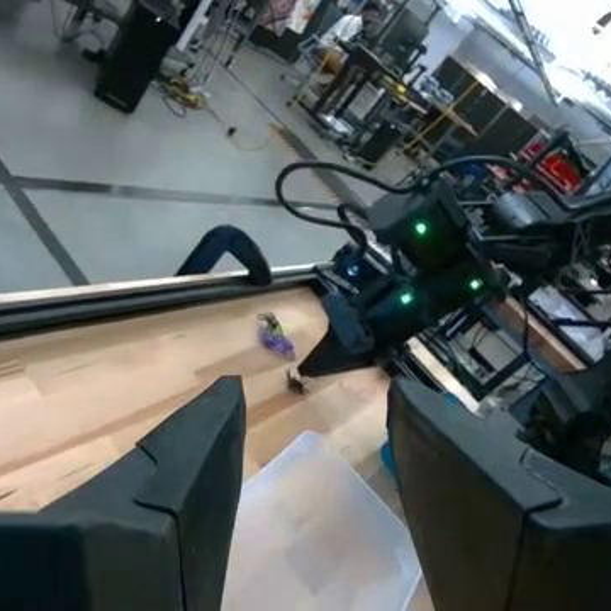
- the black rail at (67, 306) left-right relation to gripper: left
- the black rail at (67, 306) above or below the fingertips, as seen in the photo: above
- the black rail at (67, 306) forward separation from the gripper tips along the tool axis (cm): 32
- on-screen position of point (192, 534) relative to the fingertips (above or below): below
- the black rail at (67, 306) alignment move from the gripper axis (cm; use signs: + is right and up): [-18, -9]
